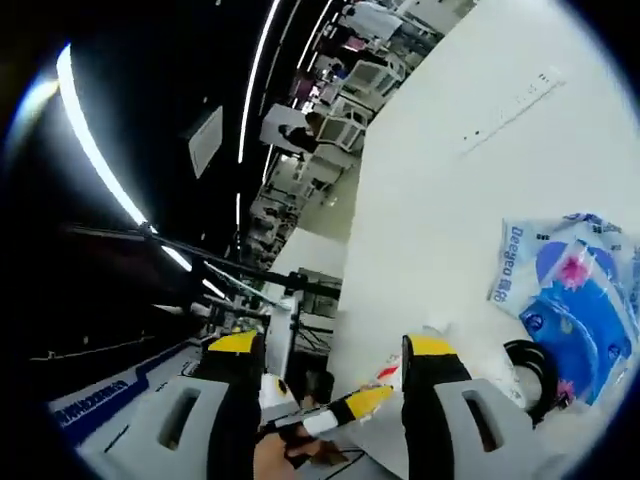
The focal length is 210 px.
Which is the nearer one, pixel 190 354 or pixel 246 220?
pixel 190 354

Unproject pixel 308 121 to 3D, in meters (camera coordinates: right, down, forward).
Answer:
(-0.277, -1.606, 2.463)

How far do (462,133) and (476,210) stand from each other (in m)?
0.182

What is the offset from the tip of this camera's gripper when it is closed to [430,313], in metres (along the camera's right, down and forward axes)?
(0.150, 0.058, 0.169)

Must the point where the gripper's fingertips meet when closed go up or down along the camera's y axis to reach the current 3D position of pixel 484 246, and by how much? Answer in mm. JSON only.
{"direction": "up", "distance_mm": 50}

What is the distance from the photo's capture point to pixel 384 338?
14.85 inches

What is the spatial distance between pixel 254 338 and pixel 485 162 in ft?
1.254

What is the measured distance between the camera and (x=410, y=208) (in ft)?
1.448

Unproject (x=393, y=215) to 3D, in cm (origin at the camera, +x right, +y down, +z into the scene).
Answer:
(15.8, -6.7, 50.2)

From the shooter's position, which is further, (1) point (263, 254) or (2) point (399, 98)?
(1) point (263, 254)

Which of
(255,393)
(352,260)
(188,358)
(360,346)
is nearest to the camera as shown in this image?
(255,393)

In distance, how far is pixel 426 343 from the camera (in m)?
0.087

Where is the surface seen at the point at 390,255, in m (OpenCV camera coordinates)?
(0.138, 0.029, 0.463)

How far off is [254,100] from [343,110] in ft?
8.297

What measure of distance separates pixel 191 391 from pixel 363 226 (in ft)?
2.046

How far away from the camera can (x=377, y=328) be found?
1.347ft

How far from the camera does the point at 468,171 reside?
0.295m

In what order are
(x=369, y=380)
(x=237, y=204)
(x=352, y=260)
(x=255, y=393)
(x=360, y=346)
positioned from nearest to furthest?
(x=255, y=393), (x=369, y=380), (x=360, y=346), (x=352, y=260), (x=237, y=204)

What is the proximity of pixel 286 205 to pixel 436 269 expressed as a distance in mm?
4811

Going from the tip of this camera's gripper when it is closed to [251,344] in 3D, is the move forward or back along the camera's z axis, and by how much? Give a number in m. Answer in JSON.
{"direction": "back", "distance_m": 0.039}

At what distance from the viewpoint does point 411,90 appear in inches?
22.54

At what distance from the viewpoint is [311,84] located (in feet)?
8.564

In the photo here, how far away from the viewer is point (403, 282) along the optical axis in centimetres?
38.7

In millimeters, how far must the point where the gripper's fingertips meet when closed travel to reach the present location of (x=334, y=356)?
482

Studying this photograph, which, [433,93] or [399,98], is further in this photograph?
[399,98]

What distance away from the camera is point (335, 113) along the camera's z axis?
3.007 meters

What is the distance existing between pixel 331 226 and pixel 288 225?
1.616 meters
